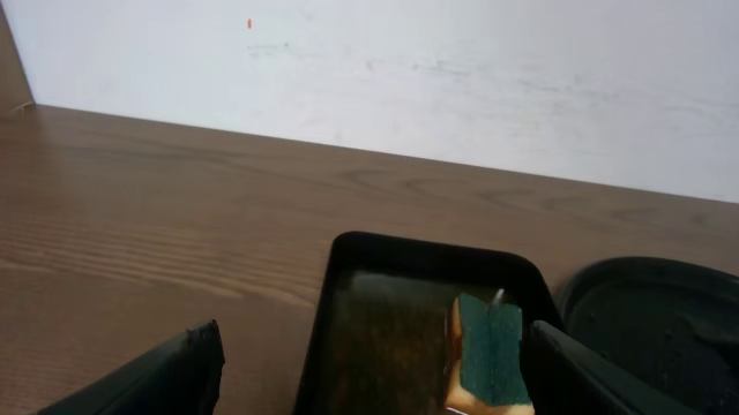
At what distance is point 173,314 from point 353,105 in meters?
0.40

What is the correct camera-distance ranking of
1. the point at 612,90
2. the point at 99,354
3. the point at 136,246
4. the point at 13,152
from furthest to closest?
the point at 612,90
the point at 13,152
the point at 136,246
the point at 99,354

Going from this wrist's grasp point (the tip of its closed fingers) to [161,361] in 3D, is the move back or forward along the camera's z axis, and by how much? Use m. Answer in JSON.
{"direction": "back", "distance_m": 0.024}

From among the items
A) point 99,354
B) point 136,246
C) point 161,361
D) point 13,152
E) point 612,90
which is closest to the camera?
point 161,361

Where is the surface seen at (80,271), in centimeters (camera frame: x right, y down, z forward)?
(-24.5, 5.3, 31.0)

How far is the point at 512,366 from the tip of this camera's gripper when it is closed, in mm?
206

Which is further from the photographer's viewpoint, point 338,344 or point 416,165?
point 416,165

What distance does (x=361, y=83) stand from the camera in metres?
0.56

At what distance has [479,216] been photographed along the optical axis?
486 millimetres

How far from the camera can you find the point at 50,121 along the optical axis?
1.786ft

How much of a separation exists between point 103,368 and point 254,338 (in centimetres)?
9.6

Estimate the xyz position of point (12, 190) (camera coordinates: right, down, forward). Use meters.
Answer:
(-0.380, -0.019, 0.391)

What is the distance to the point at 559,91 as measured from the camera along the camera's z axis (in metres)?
0.56

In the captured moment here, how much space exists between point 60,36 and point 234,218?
42.7cm

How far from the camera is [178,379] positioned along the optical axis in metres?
0.08

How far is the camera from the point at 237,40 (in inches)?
21.04

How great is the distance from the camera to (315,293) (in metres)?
0.33

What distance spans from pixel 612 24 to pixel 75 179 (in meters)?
0.71

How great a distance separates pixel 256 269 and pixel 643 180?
647mm

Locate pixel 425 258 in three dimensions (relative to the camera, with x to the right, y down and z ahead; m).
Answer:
(0.049, 0.047, 0.350)

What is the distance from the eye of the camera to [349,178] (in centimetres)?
52.3

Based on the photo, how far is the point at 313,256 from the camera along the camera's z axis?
0.37 m

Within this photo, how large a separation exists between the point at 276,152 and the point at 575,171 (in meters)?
0.49

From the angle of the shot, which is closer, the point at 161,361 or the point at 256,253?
the point at 161,361

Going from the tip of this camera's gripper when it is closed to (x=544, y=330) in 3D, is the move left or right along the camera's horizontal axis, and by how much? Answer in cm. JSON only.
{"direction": "right", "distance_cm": 4.1}

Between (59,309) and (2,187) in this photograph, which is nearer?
(59,309)

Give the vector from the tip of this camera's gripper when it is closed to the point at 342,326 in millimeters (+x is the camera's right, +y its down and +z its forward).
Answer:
(-23, 60, 202)
